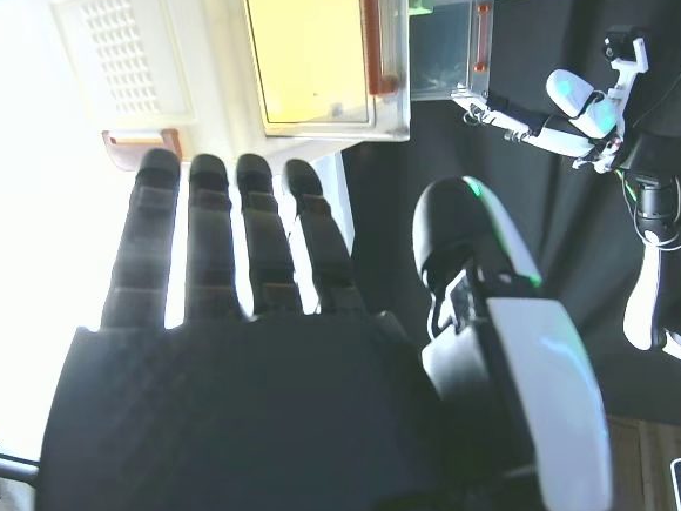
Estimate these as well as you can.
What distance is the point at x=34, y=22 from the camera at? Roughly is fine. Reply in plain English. In camera coordinates, the point at x=34, y=22 has a depth of 261 mm.
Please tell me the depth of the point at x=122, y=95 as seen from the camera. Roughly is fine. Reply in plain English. The point at x=122, y=95 is at a depth of 249 mm.
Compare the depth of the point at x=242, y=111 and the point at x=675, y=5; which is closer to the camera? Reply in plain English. Between the point at x=242, y=111 and the point at x=675, y=5, the one that comes first in depth is the point at x=242, y=111.
